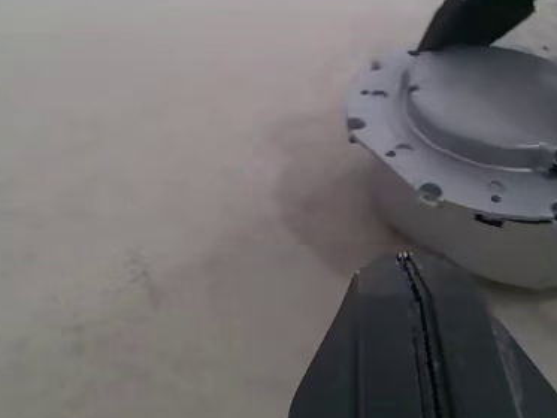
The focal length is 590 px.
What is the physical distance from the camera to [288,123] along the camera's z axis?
0.731 feet

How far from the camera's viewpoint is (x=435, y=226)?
16.2 cm

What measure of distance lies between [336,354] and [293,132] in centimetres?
15.7

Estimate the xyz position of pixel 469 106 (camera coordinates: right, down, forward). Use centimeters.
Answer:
(5.8, -3.1, 17.5)

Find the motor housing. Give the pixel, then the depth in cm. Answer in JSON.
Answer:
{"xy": [496, 236], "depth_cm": 15.2}

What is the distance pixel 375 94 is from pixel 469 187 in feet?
0.167

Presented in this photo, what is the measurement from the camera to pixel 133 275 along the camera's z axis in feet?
0.554

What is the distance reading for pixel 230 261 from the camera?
0.172 meters

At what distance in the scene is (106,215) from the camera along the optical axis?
0.188 m

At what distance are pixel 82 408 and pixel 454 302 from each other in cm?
9.9

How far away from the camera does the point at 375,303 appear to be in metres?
0.074

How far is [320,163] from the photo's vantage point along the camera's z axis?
206 mm

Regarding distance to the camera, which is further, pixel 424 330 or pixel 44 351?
pixel 44 351

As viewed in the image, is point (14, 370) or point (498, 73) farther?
point (498, 73)

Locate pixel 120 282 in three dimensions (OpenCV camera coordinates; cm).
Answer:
(-4.3, 2.1, 16.7)

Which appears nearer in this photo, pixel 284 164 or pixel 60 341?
pixel 60 341

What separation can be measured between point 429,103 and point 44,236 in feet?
0.398

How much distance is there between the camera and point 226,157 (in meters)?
0.209
